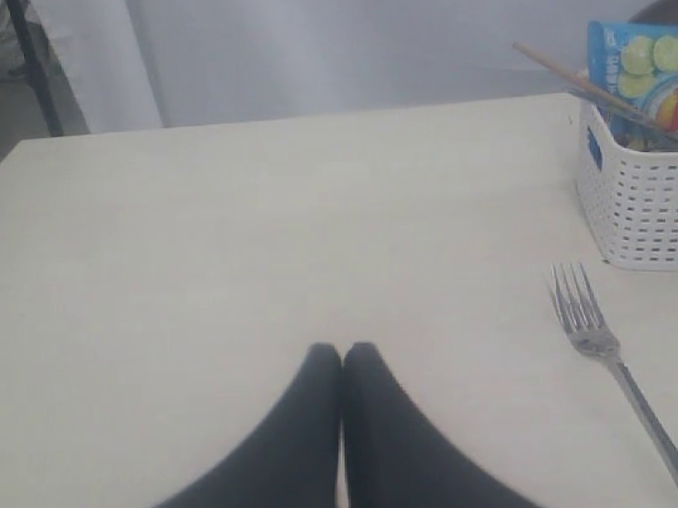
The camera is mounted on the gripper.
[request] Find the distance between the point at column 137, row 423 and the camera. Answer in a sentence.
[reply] Relative to the camera, the point at column 137, row 423 sits at a depth of 35.7 cm.
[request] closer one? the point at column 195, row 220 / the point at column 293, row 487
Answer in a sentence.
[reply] Of the point at column 195, row 220 and the point at column 293, row 487, nearest the camera position is the point at column 293, row 487.
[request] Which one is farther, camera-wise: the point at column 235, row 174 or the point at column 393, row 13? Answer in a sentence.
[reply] As for the point at column 235, row 174 and the point at column 393, row 13, the farther away is the point at column 393, row 13.
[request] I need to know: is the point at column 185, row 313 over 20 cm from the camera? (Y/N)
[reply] Y
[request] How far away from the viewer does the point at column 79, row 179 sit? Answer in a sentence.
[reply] Looking through the camera, the point at column 79, row 179 is about 61.0 cm away.
